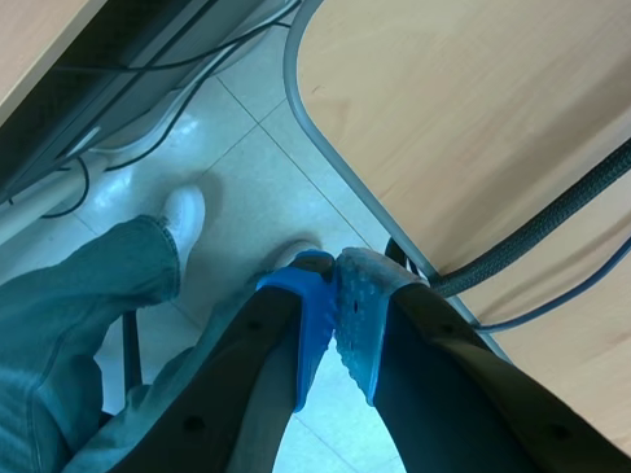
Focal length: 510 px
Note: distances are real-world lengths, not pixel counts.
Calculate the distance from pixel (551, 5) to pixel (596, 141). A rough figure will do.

~8 centimetres

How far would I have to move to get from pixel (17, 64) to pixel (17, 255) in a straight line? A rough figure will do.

94 centimetres or so.

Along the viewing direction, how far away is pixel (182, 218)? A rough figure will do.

Close to 95 centimetres.

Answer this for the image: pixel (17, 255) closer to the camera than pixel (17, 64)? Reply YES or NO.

NO

